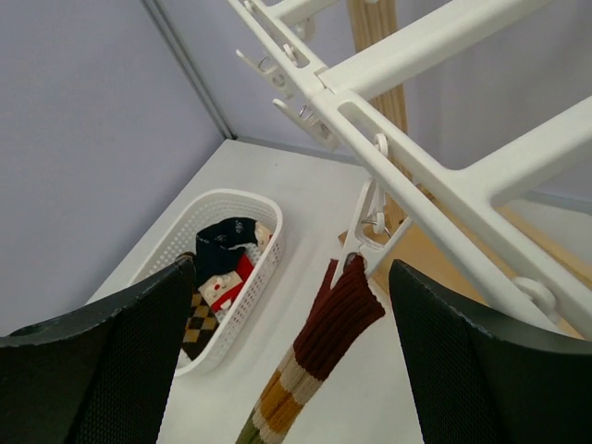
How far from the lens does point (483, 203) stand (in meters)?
0.11

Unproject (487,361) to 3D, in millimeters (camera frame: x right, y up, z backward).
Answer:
(38, -28, -71)

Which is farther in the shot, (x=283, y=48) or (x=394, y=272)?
(x=283, y=48)

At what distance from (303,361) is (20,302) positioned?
0.80m

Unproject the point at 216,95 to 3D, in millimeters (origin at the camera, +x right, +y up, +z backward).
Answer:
(-204, 319, -914)

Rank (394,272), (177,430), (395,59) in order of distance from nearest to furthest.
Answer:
1. (394,272)
2. (395,59)
3. (177,430)

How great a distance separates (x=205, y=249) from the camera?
26.12 inches

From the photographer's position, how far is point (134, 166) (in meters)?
0.83

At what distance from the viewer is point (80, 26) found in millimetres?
665

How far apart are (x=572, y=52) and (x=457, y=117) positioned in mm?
174

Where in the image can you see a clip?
(370, 242)

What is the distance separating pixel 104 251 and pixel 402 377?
2.280 ft

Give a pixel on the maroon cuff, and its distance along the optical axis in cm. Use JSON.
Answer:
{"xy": [344, 310], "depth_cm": 15.0}

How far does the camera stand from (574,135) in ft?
0.38

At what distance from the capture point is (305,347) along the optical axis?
15.2 cm

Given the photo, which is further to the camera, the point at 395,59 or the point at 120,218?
the point at 120,218

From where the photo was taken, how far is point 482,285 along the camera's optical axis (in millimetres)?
98

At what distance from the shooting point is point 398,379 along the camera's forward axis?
1.680 feet

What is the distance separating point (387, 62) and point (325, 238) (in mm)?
543
